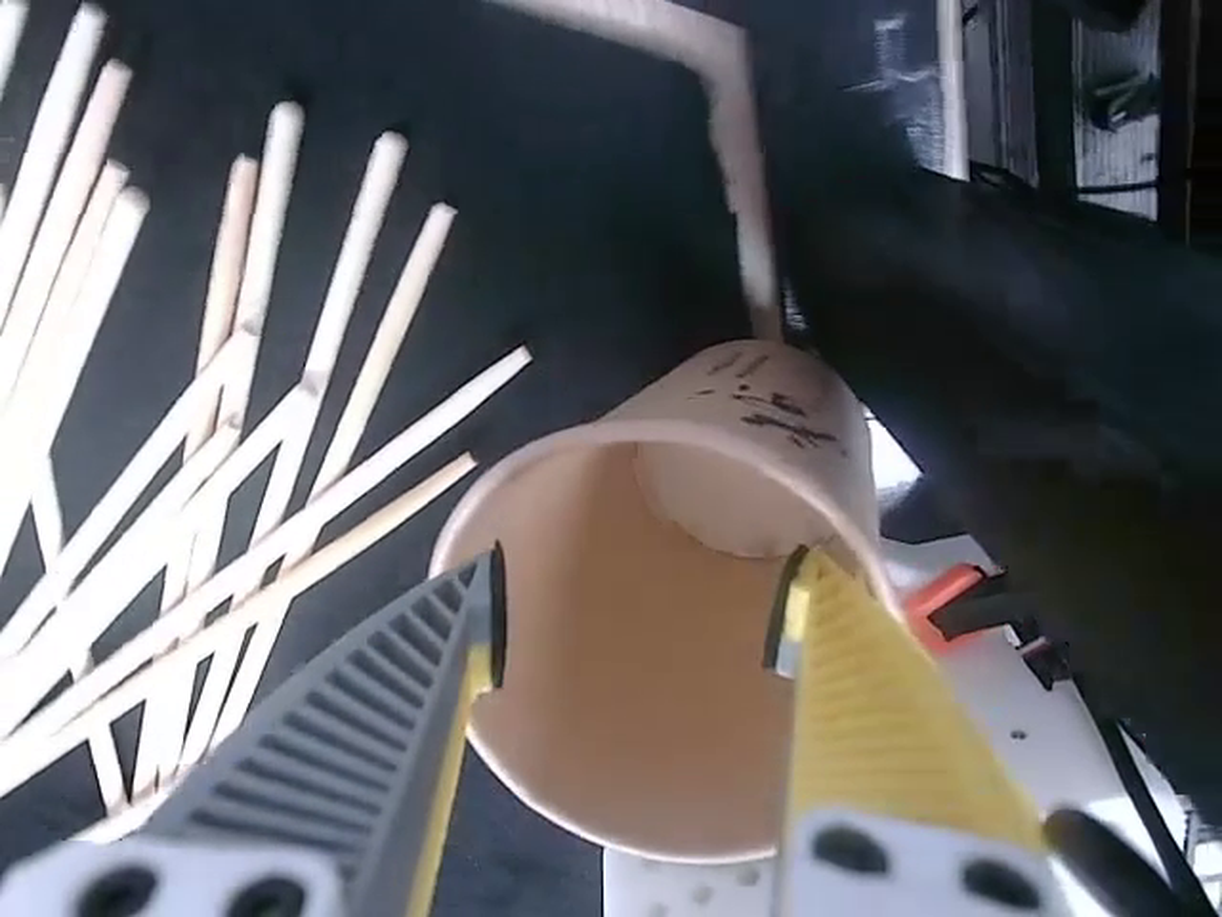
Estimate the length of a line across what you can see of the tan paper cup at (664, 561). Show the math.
Actual size ~ 10.6 cm
Edge pixels: (550, 818), (763, 342)
Size in pixels = sqrt((763 - 550)**2 + (818 - 342)**2) = 521 px
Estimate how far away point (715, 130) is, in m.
0.19
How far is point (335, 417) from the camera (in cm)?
21.4
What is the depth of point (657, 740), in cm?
16.9
